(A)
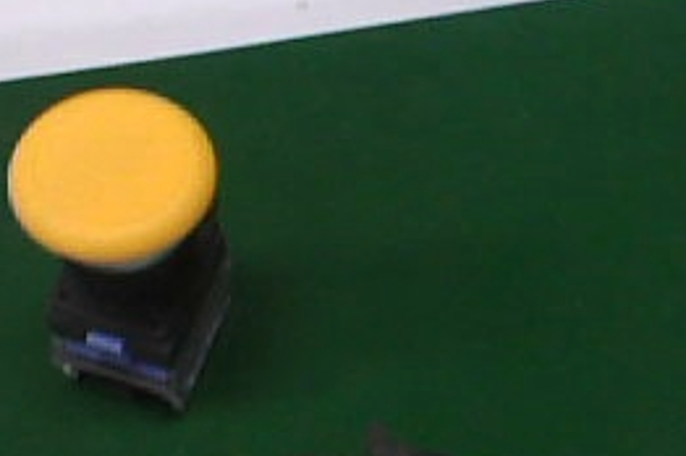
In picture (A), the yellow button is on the left.
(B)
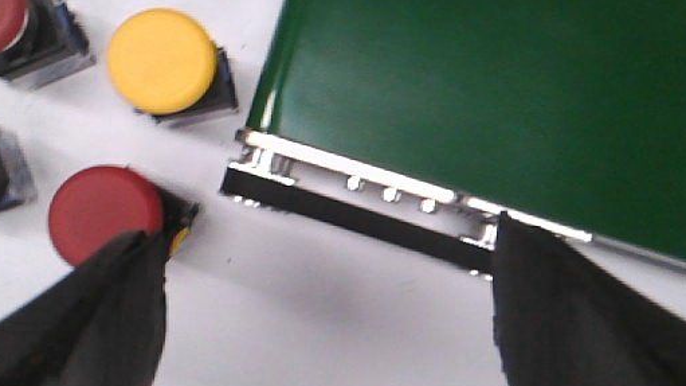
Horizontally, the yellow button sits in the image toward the left.
